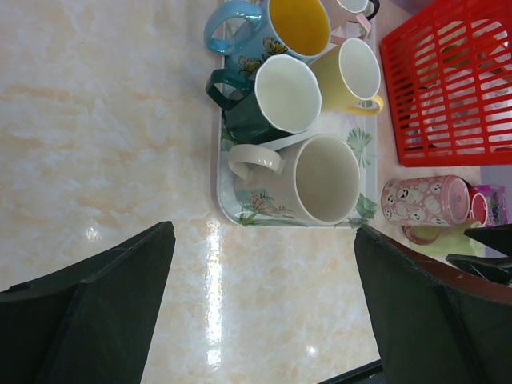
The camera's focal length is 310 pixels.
Question: Swiping the pink floral mug at (434,202) toward the gripper: left or right, from the camera's view?
Answer: Left.

Question: If the green handle and the beige mug at (306,184) were packed into a tray keeping their left-to-right order from the photo, which end would the green handle go in, left or right?
Answer: Left.

Question: Exchanging the beige mug at (306,184) with the pink floral mug at (434,202), does the beige mug at (306,184) travel toward the image's right or left side?
Answer: Right.

Question: A rope from the camera is just long enough to reach the green handle. Would it reach the pink floral mug at (434,202) too?
Answer: No.

Question: Suppose the image were accidentally flipped horizontally. Would the yellow mug at (354,64) then show up to the right or left of the dark green mug at (276,106)?
Answer: Left.

Question: If this photo were mirrored left-to-right, would the yellow mug at (354,64) then appear to the right of the green handle?
Answer: No.

